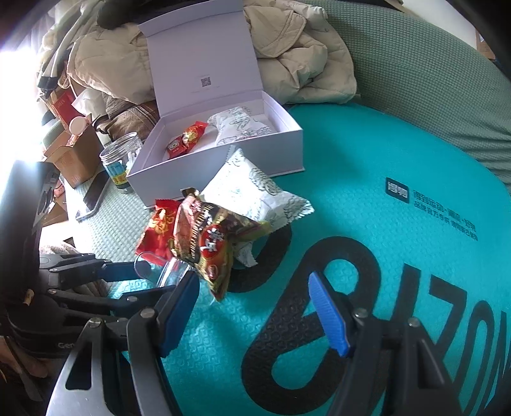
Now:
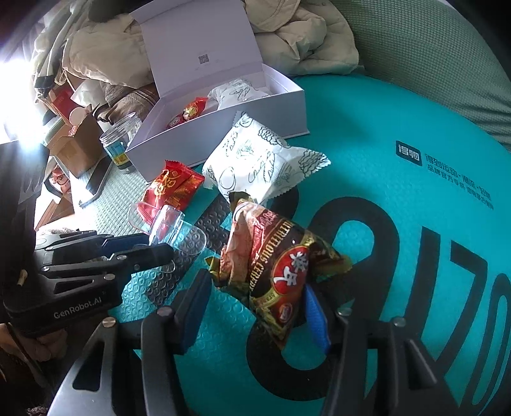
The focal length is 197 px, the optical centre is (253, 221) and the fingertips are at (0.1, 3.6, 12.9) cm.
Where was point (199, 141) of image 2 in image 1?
[195, 173]
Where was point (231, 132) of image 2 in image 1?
[224, 169]
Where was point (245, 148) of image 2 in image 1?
[235, 189]
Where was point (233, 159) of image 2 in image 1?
[224, 199]
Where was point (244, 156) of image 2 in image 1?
[234, 197]
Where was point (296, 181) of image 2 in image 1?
[280, 225]
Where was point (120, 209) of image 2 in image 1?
[118, 230]
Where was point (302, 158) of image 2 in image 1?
[287, 205]
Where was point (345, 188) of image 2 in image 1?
[335, 228]
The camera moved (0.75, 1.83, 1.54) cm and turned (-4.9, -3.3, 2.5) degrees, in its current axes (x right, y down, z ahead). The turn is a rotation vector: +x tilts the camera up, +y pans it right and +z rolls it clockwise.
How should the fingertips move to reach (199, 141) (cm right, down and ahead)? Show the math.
Same point in image 1: (195, 173)
Lens distortion: too large to triangulate
Depth by eye ~ 20.7 cm
Right of the camera ~ -6.1 cm
Down from the camera ~ -9.1 cm
From the fingertips = (right, down, depth) - fingertips = (-6.1, -9.1, 20.7) - (0.1, 3.6, 12.9) = (-6.2, -12.7, 7.8) cm
Would closing now pinch that exact spot? no
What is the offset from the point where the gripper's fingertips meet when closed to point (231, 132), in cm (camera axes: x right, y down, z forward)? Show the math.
Same point in image 1: (224, 169)
Lens distortion: too large to triangulate
Depth by eye ~ 17.1 cm
Right of the camera ~ -2.1 cm
Down from the camera ~ -8.3 cm
From the fingertips = (right, down, depth) - fingertips = (-2.1, -8.3, 17.1) - (0.1, 3.6, 12.9) = (-2.2, -11.9, 4.2) cm
Would closing now pinch that exact spot? no
